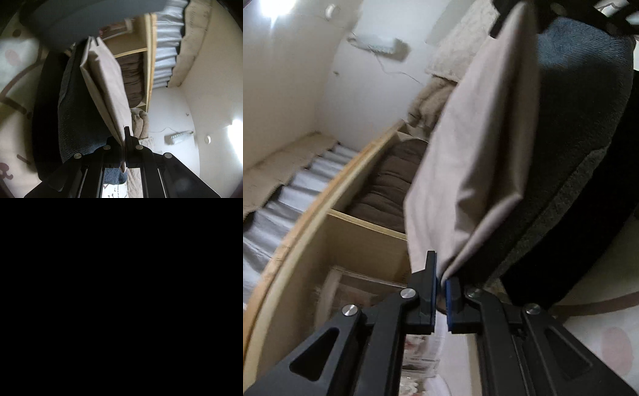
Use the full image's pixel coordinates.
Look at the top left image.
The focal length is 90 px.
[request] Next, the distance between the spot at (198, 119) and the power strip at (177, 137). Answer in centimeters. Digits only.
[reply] 35.9
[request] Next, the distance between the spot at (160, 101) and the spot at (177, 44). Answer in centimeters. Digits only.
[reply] 84.5
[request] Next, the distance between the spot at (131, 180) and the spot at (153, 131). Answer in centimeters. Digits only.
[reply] 70.1
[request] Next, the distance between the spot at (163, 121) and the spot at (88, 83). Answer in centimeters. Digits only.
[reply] 126.6
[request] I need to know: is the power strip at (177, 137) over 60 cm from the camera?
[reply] Yes.
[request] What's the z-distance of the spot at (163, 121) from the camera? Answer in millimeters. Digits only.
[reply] 1171
